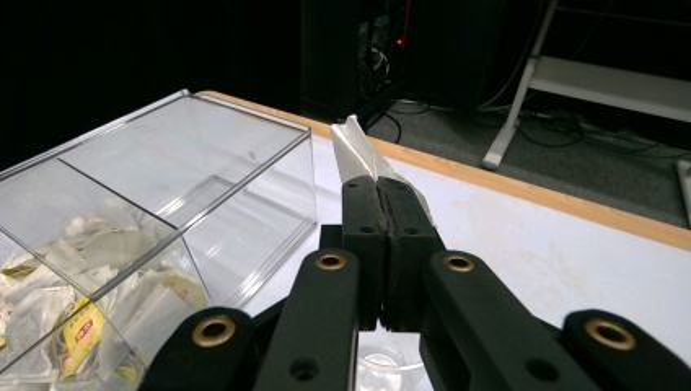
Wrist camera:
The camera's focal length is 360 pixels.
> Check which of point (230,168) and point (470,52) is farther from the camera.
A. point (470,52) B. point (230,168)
A
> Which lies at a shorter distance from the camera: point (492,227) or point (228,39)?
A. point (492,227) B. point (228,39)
A
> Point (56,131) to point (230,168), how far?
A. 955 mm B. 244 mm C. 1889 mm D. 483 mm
A
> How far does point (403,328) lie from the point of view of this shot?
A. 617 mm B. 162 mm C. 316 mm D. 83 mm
D
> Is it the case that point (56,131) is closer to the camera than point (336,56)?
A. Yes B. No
A
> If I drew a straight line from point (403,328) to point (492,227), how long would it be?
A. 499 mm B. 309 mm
B
